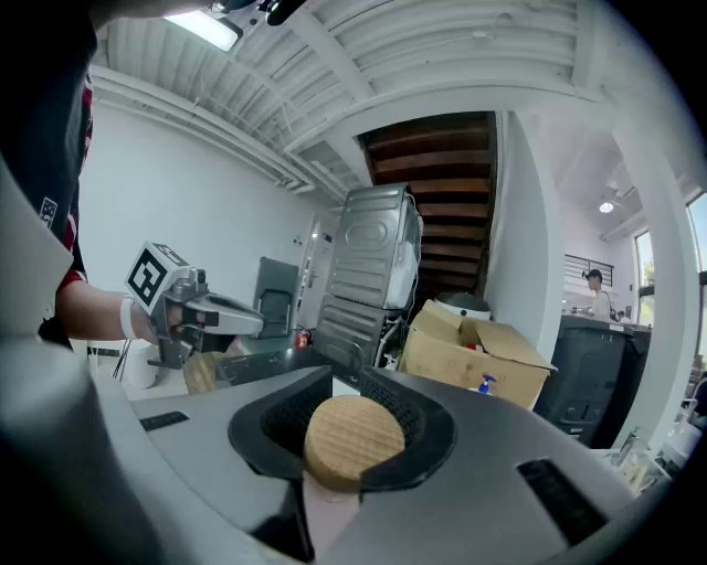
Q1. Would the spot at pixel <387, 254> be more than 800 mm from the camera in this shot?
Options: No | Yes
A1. Yes

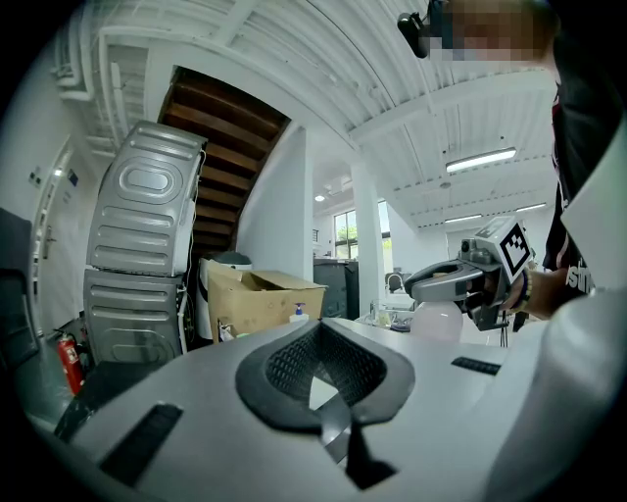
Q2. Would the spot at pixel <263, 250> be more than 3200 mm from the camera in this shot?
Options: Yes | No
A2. No

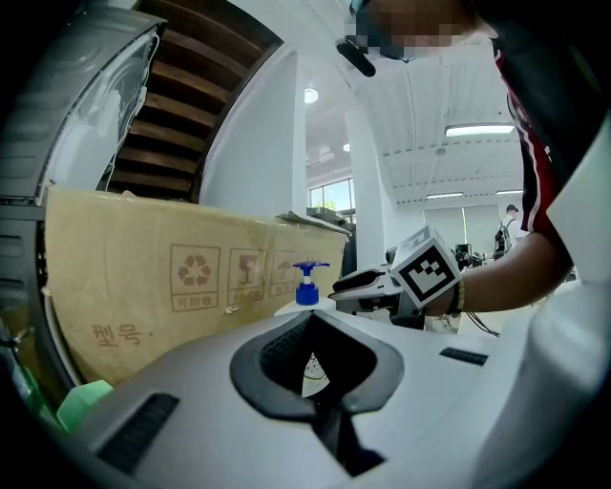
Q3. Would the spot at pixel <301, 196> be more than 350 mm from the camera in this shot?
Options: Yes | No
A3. Yes

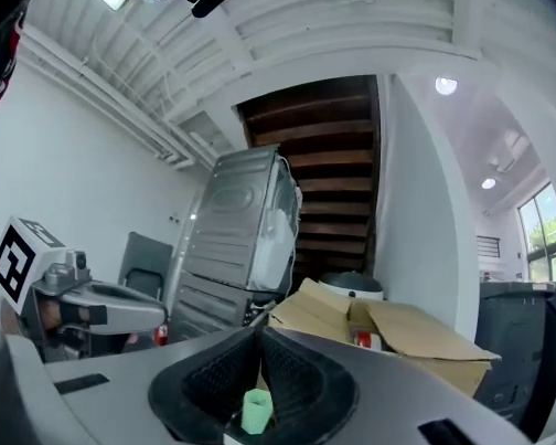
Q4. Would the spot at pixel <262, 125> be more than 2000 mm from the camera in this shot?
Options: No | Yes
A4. No

